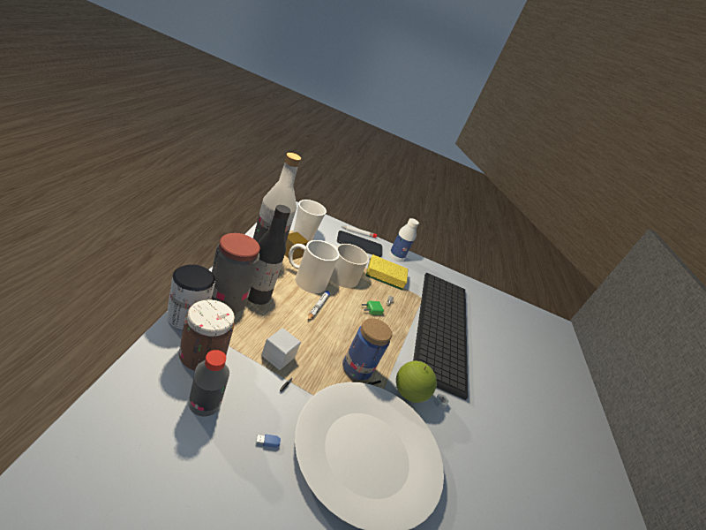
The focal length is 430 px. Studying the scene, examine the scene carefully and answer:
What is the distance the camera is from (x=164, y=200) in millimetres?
2414

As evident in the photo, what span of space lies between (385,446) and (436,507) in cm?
12.4

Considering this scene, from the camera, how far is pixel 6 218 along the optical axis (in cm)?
188.8

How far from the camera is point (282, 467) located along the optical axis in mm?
668

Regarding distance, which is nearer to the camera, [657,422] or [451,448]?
[451,448]

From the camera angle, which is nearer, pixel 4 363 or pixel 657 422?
pixel 657 422

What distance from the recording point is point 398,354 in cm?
96.8

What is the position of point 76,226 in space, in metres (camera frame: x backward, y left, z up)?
(-2.001, 1.300, 0.180)

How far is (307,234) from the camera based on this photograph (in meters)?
1.16

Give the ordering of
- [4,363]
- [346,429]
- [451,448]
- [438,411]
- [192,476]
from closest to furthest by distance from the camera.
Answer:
[192,476], [346,429], [451,448], [438,411], [4,363]

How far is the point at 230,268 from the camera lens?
2.667 feet

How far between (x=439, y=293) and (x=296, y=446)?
662 mm

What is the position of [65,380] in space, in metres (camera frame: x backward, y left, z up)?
(-1.406, 0.948, -0.380)

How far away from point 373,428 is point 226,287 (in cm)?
38.9

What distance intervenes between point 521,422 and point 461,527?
0.32 meters

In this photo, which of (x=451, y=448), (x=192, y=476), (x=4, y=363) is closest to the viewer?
(x=192, y=476)

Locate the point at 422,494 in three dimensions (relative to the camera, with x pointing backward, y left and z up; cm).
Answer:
(-69.8, -11.4, -37.5)

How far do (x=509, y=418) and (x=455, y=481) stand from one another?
242 millimetres

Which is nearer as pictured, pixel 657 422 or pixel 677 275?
pixel 657 422

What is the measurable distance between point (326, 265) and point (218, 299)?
10.23 inches

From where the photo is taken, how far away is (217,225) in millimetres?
2401

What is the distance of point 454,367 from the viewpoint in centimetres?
97.6

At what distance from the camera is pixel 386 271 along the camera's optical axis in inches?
46.08
